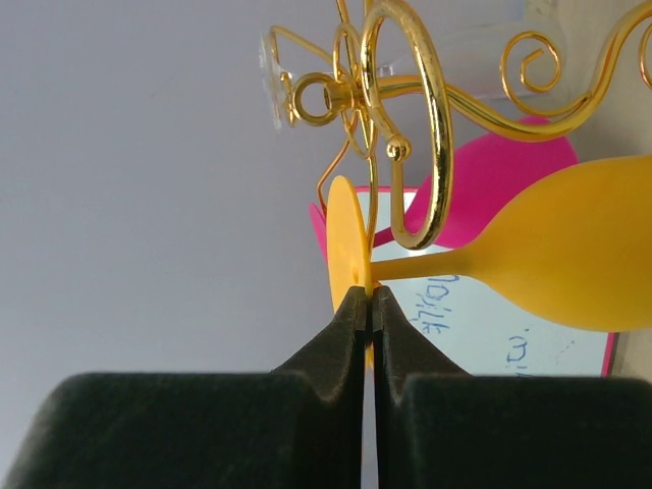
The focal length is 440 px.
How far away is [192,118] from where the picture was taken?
0.51 m

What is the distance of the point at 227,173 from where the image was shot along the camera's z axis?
0.55 m

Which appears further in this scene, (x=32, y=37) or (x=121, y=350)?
(x=121, y=350)

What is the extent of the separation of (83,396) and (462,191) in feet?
0.89

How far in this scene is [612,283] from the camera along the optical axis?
14.9 centimetres

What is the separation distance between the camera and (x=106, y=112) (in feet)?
1.62

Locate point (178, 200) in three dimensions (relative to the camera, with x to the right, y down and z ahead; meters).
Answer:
(-0.173, -0.053, 0.549)

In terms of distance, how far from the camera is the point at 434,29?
51.7cm

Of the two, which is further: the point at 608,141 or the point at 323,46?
the point at 323,46

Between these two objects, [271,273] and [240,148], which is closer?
[240,148]

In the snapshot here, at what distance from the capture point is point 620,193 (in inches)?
5.98

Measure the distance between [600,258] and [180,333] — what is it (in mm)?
580

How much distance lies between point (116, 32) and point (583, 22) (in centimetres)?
47.4

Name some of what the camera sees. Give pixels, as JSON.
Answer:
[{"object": "wine glass rack", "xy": [414, 122]}]

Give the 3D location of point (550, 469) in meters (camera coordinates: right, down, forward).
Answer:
(0.015, 0.015, 0.028)

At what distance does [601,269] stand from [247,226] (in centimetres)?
47.7

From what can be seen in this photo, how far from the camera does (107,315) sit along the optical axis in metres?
0.60

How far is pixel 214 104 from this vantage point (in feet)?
1.66
